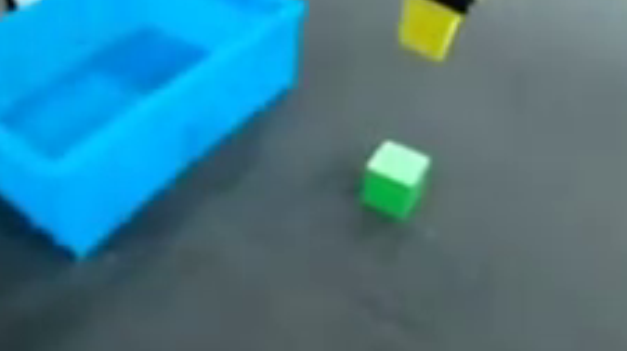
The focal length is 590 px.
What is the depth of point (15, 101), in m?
0.39
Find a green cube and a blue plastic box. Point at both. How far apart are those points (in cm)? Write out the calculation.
Green cube: at (399, 171), depth ≈ 34.8 cm
Blue plastic box: at (82, 101), depth ≈ 40.1 cm
Gap across the image ≈ 23.2 cm
Depth gap = 40.1 − 34.8 = 5.3 cm
Total distance = √(gap across the image² + depth gap²) = √(23.2² + 5.3²) = 23.8 cm
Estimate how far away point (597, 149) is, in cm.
44.3
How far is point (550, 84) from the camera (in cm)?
49.9
